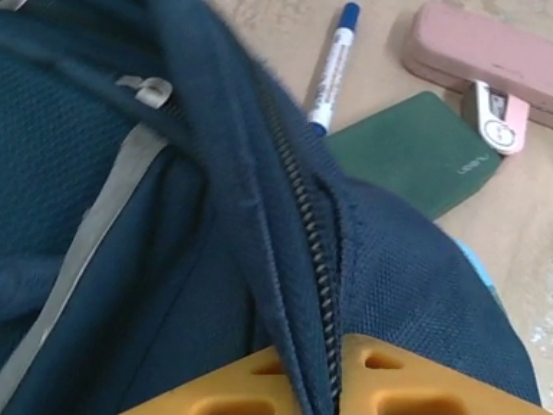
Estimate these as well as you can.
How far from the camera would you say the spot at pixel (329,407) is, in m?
It's about 0.069 meters away.
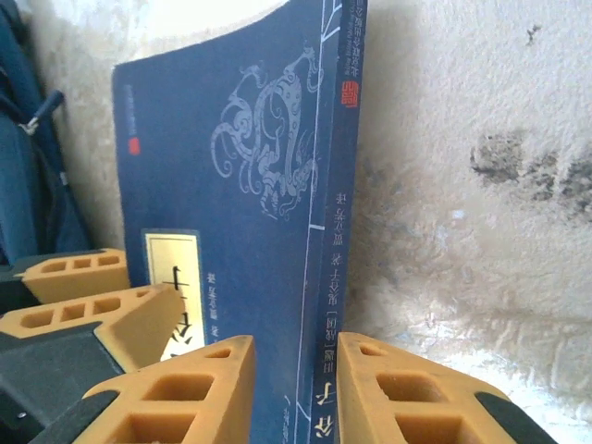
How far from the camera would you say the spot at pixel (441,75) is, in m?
It's about 0.096 meters away.
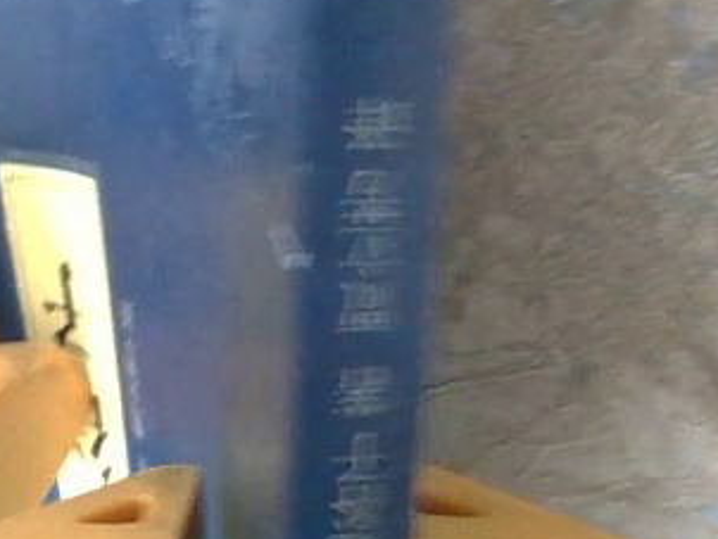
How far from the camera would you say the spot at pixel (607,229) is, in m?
It's about 0.108 meters away.
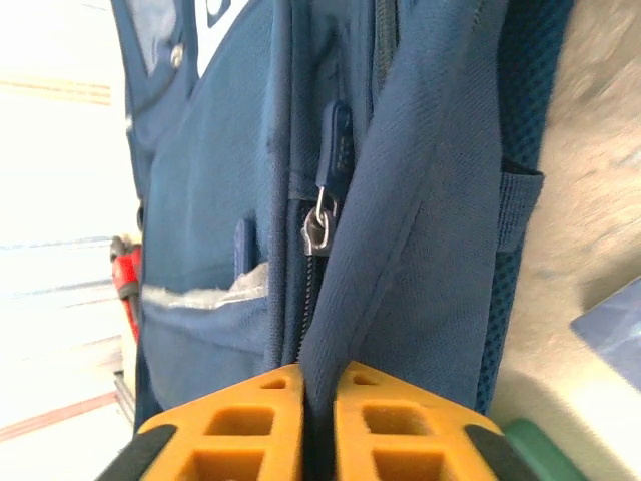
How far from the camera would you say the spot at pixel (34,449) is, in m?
It's about 0.650 meters away.
